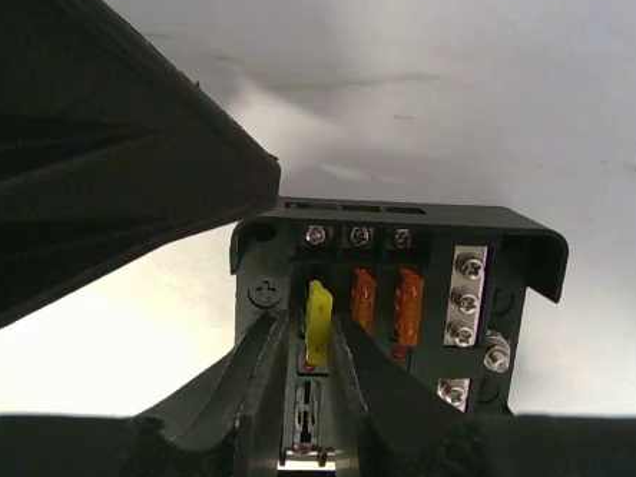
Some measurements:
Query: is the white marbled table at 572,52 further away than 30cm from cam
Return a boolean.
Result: false
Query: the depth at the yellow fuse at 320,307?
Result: Somewhere near 14.4cm.
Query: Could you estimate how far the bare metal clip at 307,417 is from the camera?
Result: Its depth is about 16.2cm.
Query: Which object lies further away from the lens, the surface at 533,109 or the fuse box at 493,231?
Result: The surface at 533,109, it's more distant.
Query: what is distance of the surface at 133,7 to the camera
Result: The camera is 15.8cm from the surface at 133,7.
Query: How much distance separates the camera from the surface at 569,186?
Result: It's roughly 17.6cm from the lens.
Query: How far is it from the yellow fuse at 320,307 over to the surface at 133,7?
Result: That's roughly 9.8cm.
